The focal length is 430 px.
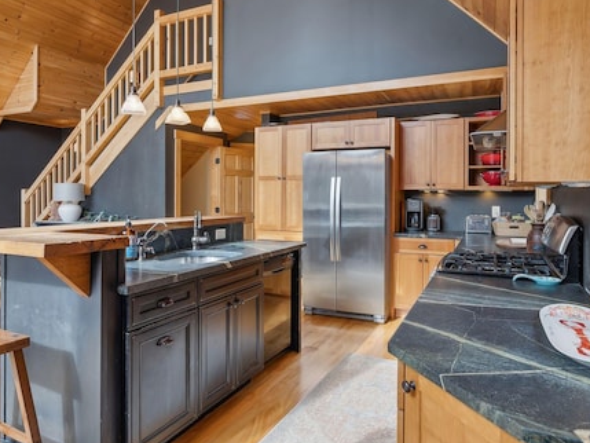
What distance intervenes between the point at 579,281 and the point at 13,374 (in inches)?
105

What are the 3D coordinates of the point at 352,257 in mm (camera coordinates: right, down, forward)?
(621, 385, 4568)

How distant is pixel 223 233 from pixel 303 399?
1470 mm

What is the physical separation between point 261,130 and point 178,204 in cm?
163

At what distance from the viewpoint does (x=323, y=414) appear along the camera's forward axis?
8.45ft

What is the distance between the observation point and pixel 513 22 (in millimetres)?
1631

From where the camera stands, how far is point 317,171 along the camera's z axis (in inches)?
183

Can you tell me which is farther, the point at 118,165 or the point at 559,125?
the point at 118,165

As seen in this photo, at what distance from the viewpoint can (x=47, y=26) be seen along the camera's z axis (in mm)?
6552

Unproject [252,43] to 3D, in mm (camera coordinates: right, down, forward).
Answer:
(-528, -2219, 5223)

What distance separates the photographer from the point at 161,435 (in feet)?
7.12

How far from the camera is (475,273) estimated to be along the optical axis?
82.9 inches

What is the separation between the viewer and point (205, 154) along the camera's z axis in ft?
22.5

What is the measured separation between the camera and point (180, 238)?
3.17 meters

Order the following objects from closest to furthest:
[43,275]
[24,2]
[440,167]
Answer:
[43,275] → [440,167] → [24,2]

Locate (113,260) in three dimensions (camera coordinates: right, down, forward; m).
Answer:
(-0.80, 0.17, 1.92)

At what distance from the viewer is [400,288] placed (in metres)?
4.60

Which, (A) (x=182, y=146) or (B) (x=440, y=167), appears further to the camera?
(A) (x=182, y=146)

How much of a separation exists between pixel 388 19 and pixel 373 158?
5.05ft

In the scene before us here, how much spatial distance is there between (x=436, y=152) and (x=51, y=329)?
385cm

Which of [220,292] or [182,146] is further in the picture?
[182,146]

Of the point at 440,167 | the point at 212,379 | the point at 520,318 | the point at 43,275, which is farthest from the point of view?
the point at 440,167

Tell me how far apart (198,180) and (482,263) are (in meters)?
5.51
